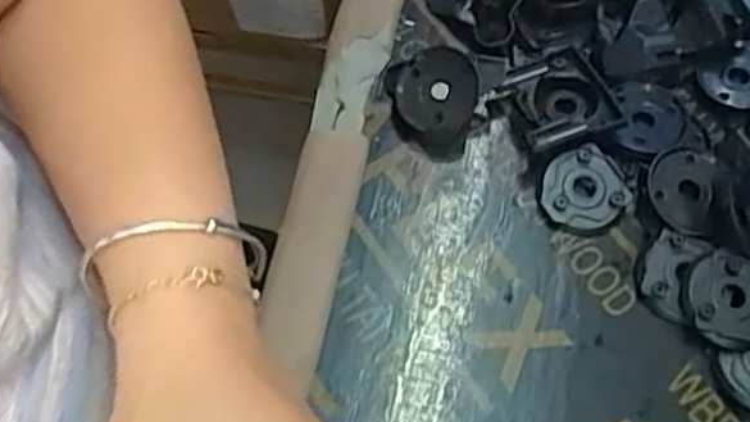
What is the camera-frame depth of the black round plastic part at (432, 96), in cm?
40.1
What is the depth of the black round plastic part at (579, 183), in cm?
39.0
